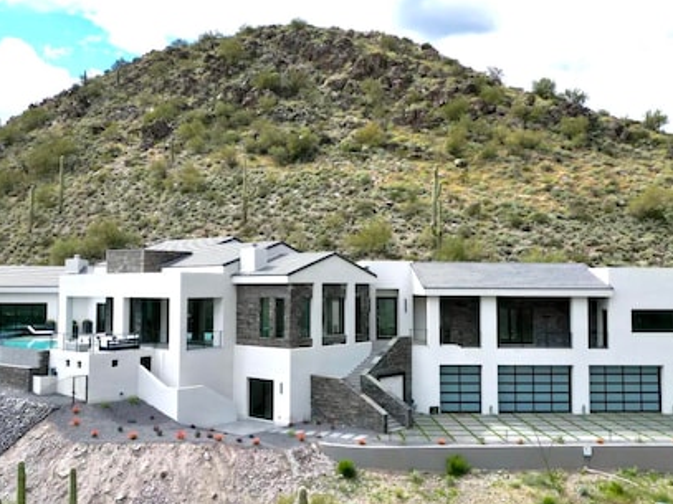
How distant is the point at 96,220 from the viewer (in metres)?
51.9

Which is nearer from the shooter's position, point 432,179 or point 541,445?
point 541,445

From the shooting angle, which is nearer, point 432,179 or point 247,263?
point 247,263

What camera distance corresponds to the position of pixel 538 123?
63.1 metres

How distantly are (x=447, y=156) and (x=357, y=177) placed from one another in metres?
8.86

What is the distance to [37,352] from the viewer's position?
1063 inches

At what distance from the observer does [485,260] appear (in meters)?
40.7

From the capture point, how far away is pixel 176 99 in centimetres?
6975

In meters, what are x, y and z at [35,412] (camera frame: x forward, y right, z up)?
(23.93, -10.38, -5.53)

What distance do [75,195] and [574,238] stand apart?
3903 centimetres

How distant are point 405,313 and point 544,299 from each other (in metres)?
5.67

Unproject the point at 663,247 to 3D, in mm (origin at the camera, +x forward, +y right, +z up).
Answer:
(43893, 20803, 330)

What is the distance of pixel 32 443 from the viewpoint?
22.5 meters

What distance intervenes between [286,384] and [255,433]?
2.09m

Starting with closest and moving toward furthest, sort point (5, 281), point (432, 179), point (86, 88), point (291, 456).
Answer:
point (291, 456)
point (5, 281)
point (432, 179)
point (86, 88)

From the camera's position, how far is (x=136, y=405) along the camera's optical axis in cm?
2467

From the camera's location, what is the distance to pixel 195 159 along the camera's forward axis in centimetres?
5983

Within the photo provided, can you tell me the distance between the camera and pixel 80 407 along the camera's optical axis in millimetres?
24304

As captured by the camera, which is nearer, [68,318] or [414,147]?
[68,318]

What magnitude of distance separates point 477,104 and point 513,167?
1124 centimetres

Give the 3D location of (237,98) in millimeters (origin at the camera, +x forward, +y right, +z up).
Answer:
(69039, -9899, 15371)

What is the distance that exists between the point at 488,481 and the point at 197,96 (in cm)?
5911

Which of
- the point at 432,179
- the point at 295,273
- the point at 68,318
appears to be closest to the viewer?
the point at 295,273
